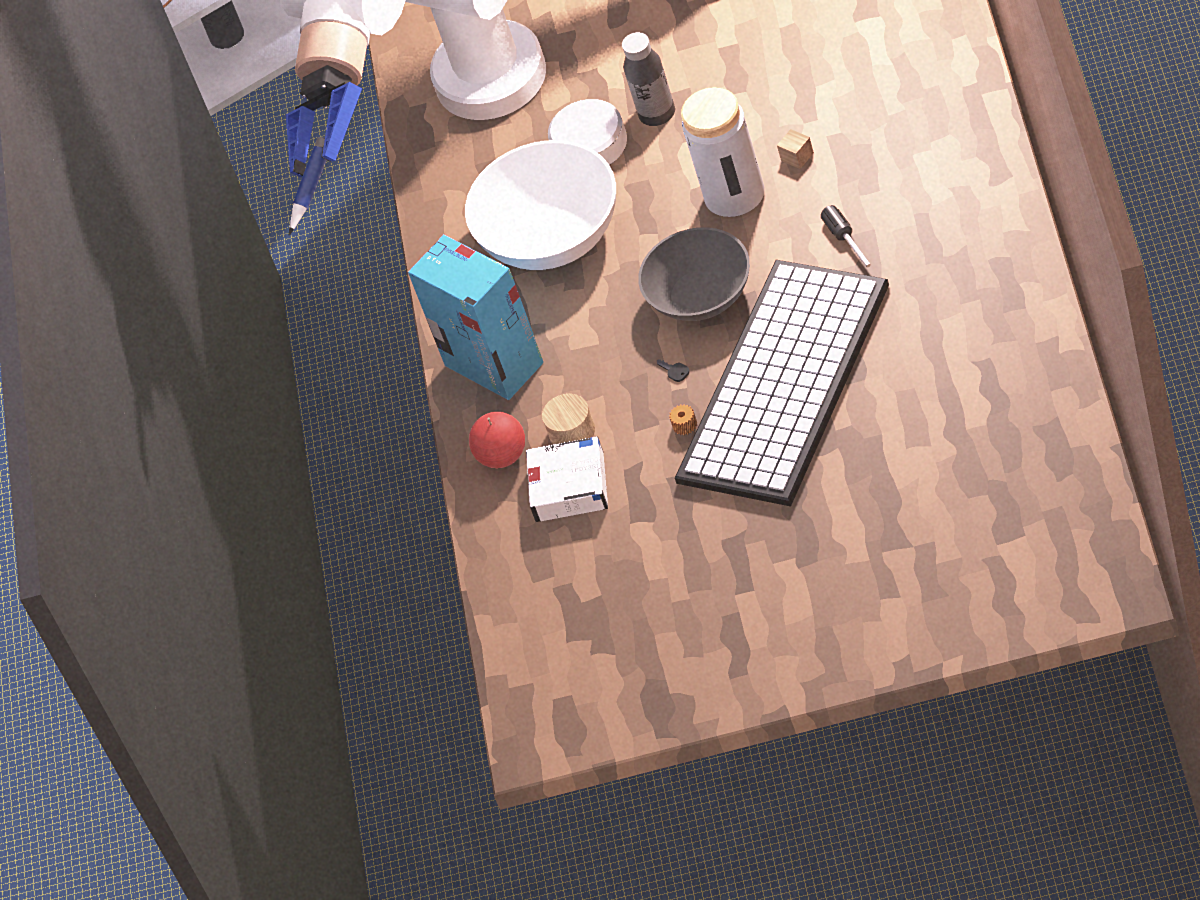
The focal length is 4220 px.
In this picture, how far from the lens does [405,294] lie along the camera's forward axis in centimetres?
589.9

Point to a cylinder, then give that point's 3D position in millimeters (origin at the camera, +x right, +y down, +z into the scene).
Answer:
(568, 419), at (-33, -32, 4456)

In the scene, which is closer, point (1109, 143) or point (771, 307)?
point (771, 307)

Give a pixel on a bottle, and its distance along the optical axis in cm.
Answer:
(647,81), 467.3 cm

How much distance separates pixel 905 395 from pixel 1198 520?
1.060 m

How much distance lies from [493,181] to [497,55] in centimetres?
17.0

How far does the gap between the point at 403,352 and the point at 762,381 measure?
4.770 ft

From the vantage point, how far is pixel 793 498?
4365mm

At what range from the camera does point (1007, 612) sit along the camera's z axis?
422.5cm

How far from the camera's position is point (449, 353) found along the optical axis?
179.02 inches

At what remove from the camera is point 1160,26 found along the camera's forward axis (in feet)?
19.345

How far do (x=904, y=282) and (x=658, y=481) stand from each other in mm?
351

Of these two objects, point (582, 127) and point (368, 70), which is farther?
point (368, 70)

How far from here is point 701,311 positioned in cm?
449.7

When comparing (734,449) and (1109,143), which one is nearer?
(734,449)

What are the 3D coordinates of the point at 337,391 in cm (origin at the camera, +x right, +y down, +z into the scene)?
(-36.2, -8.1, 581.8)

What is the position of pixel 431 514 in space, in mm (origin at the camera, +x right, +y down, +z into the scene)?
(-225, 86, 5651)

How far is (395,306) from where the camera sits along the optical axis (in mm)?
5890

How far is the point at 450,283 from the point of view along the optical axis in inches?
174.60
